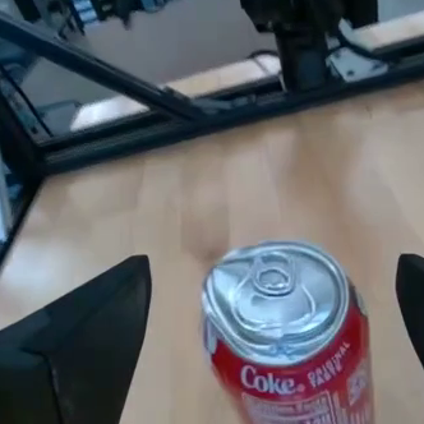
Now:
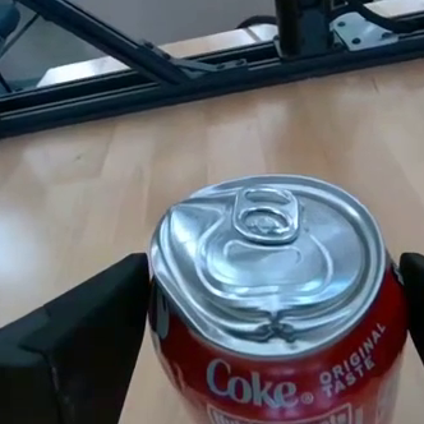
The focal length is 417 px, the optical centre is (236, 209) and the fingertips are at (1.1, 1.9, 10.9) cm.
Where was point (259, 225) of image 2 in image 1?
[270, 282]
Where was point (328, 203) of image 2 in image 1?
[315, 259]
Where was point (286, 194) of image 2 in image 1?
[287, 257]
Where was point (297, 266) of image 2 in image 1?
[293, 309]
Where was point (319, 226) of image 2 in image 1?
[308, 278]
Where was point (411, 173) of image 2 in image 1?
[400, 192]
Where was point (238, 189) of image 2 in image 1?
[256, 253]
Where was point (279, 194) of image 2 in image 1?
[282, 257]
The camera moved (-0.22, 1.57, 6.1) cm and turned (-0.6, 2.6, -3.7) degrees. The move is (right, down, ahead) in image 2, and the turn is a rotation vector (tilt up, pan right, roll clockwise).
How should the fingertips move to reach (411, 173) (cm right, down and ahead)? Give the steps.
Match in image 1: (400, 192)
Lens distortion: small
Corrected for the turn = (400, 192) rotated by (0.6, -2.6, 3.7) degrees = (379, 198)
Disparity in x = 379 - 411 = -32 px
Pixels from centre = 379 - 236 = 143 px
Depth = (focal length * move right - pixels from centre * move ahead) / disparity = (417 * (-0.22) - 143 * 6.1) / (-32) = (-91.74 - 872.3) / (-32) = -964.04 / (-32) = 30.1 cm
Right of the camera: about 12.8 cm
Down from the camera: about -2.6 cm
Offset = (right, down, depth) - fingertips = (12.8, -2.6, 30.1) - (1.1, 1.9, 10.9) = (11.7, -4.5, 19.2) cm
Between the fingers? no
